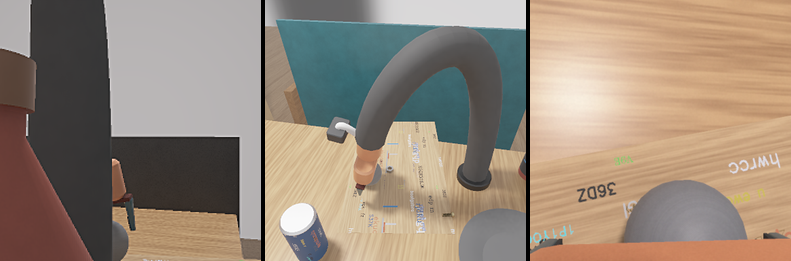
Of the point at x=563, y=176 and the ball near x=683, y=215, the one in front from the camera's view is the ball near x=683, y=215.
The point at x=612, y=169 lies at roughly 206 millimetres from the camera.
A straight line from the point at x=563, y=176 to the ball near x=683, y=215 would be 87 millimetres long.
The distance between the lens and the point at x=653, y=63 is 226 millimetres.
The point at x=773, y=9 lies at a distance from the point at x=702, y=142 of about 130 millimetres.
